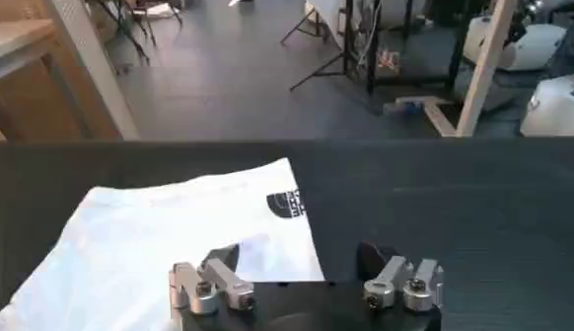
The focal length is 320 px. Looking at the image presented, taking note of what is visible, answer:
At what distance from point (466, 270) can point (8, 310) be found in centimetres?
27.7

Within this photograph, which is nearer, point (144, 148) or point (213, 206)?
point (213, 206)

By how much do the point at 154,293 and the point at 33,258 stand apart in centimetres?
10.1

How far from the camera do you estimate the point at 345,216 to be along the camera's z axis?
0.232m

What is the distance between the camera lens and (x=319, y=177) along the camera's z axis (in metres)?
0.265

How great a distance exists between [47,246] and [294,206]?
0.180m

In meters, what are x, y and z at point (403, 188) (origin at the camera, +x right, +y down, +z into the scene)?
(0.091, 0.018, 0.251)

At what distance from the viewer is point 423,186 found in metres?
0.251

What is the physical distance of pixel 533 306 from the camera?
0.176 metres

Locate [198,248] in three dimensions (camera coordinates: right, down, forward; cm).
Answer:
(-6.0, 5.6, 21.7)

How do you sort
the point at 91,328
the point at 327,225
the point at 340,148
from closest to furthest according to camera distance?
the point at 91,328 < the point at 327,225 < the point at 340,148

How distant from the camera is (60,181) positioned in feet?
0.924

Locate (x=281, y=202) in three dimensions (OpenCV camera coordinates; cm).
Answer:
(-0.4, 2.8, 24.3)

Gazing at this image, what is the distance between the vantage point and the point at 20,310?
18.6 cm

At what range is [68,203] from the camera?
0.259 m

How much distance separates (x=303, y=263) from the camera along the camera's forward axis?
0.662 feet

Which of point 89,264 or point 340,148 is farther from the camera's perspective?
point 340,148

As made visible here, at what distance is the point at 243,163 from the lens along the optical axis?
28.4cm

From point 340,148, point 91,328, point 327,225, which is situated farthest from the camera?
point 340,148

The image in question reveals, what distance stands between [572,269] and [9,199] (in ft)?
1.365

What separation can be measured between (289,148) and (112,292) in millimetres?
177

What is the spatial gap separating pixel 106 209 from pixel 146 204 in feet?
0.101
